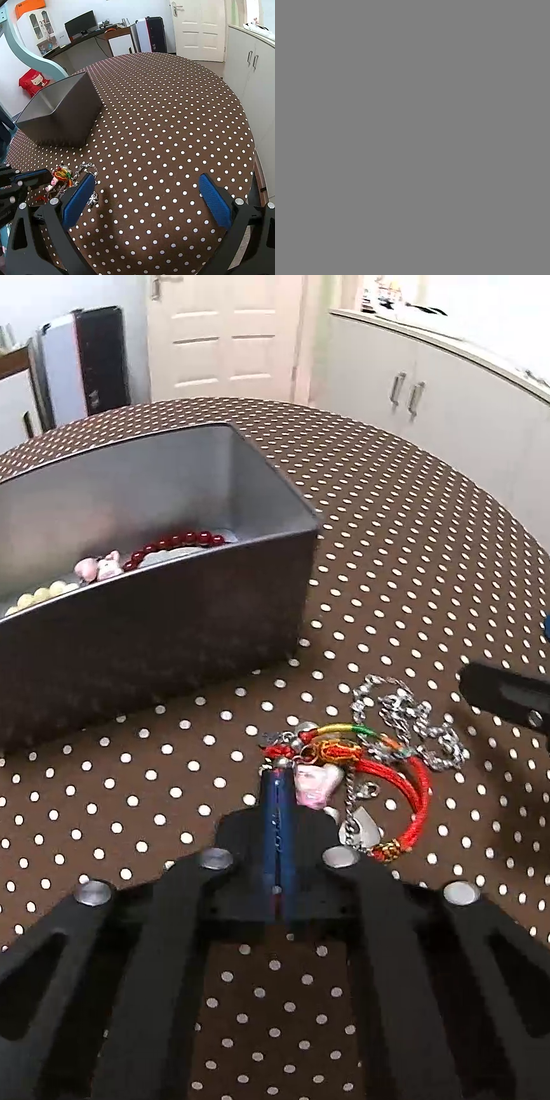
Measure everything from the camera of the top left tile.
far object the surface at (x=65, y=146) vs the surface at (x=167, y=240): The surface at (x=65, y=146)
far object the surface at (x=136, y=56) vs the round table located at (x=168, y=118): The surface at (x=136, y=56)
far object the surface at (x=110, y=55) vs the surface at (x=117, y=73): The surface at (x=110, y=55)
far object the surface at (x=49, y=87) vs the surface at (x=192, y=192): The surface at (x=49, y=87)
